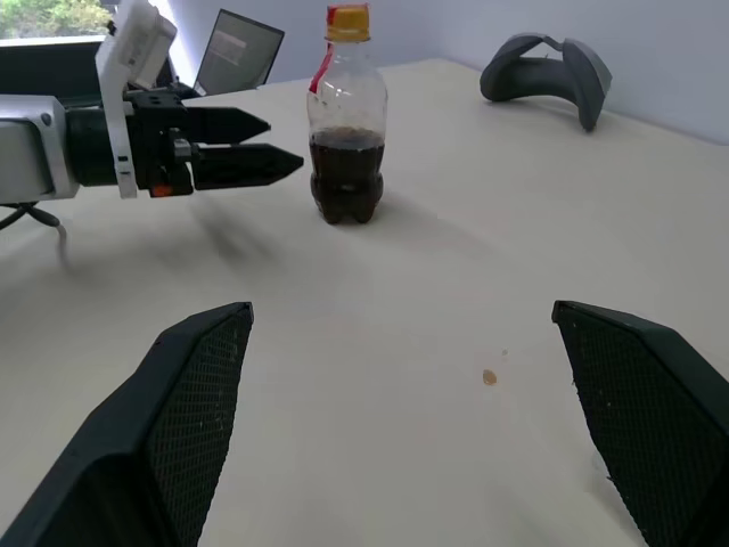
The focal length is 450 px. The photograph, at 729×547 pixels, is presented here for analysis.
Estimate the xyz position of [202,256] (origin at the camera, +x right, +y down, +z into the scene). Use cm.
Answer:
(-12.0, -1.4, 33.8)

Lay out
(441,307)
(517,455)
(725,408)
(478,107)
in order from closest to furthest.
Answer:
(725,408), (517,455), (441,307), (478,107)

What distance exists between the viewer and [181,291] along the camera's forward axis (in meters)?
0.306

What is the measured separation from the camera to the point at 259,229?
1.205 ft

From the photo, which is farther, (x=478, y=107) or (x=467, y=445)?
(x=478, y=107)

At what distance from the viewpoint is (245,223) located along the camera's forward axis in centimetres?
37.3

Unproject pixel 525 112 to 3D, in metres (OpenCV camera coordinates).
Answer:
(0.224, -0.222, 0.602)

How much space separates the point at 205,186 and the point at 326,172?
3.64 inches

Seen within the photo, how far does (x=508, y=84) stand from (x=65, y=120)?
1.810 feet

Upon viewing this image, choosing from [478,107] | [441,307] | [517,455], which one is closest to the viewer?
[517,455]

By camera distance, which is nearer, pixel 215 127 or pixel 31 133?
pixel 31 133

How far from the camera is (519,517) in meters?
0.185

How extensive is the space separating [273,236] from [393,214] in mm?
104

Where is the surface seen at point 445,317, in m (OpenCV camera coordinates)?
(0.054, 0.027, 0.284)

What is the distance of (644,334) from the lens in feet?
0.246

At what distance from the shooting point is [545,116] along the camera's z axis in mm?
581

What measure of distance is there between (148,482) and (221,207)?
14.18 inches

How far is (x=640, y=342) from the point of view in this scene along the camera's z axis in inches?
2.89

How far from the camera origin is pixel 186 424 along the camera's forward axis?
6.5 centimetres

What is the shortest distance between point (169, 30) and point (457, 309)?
9.94 inches

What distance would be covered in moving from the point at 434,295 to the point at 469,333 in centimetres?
4.0

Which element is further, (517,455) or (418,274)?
(418,274)

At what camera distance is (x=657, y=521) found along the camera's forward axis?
0.230 feet
